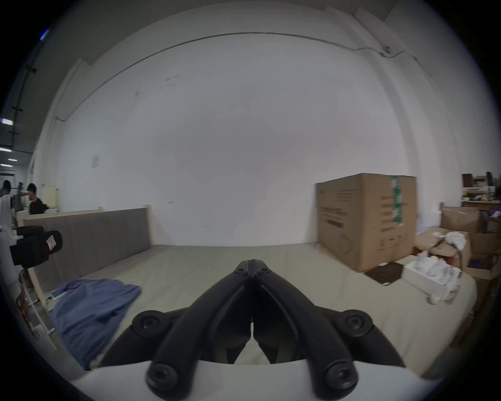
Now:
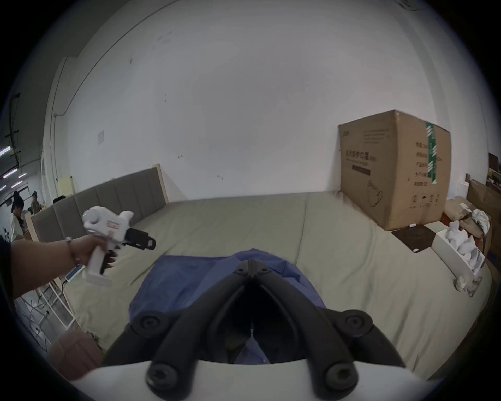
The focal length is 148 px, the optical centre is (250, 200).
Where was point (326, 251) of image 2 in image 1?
[305, 293]
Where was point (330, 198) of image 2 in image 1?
[308, 248]
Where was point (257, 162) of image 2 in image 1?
[243, 216]
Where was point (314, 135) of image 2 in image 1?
[294, 193]
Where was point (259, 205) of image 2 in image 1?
[243, 255]
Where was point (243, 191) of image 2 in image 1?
[228, 242]
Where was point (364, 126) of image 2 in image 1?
[337, 186]
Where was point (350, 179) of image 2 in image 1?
[326, 231]
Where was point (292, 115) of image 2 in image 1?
[276, 176]
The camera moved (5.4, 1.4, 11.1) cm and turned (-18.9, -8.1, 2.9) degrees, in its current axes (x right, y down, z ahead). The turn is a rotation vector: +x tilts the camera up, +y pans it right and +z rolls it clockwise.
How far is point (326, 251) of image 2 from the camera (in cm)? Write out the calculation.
In image 1: (305, 293)
Lens distortion: too large to triangulate
Depth by eye ≈ 43.3 cm
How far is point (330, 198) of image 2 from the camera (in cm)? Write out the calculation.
In image 1: (308, 248)
Lens distortion: too large to triangulate
Depth by eye ≈ 86.7 cm
